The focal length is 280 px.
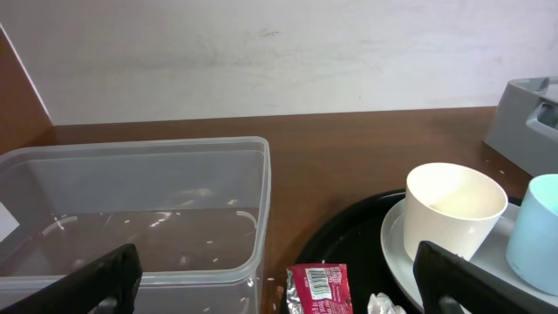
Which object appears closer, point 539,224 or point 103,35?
point 539,224

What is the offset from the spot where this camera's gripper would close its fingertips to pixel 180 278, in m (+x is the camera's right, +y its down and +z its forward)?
(-0.062, 0.043, 0.084)

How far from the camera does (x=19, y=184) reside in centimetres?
33.8

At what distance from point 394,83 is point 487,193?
0.39 meters

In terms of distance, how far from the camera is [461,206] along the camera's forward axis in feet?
0.90

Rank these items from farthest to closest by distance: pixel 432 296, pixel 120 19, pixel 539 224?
1. pixel 120 19
2. pixel 539 224
3. pixel 432 296

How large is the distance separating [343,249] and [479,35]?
0.51 m

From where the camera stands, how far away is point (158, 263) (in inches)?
12.10

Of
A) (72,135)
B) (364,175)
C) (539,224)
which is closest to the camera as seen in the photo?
(539,224)

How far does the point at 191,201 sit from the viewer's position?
0.37 metres

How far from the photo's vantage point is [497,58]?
1.826 feet

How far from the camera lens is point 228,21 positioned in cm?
53.5

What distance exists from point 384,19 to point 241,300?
535 millimetres

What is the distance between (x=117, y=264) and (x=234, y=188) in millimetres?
278

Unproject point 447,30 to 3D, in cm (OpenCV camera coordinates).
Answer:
(31.8, -24.2, 53.2)

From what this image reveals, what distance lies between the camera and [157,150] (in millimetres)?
337

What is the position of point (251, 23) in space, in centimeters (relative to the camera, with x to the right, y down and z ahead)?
(-5.4, -25.5, 53.5)

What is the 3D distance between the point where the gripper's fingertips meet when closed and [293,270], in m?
0.17

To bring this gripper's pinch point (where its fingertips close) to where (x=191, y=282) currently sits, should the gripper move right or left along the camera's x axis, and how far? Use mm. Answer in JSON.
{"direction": "left", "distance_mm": 55}

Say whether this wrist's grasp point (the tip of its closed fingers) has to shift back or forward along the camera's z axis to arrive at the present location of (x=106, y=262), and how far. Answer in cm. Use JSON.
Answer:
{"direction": "back", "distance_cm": 1.7}

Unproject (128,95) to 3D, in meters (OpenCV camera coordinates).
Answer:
(-0.332, -0.136, 0.617)

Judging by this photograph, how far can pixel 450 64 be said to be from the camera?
565 mm

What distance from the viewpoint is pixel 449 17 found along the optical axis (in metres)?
0.52

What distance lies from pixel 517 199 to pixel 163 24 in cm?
62.4

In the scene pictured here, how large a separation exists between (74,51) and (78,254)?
451 millimetres

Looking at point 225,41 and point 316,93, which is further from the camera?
point 316,93

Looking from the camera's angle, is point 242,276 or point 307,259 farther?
point 307,259
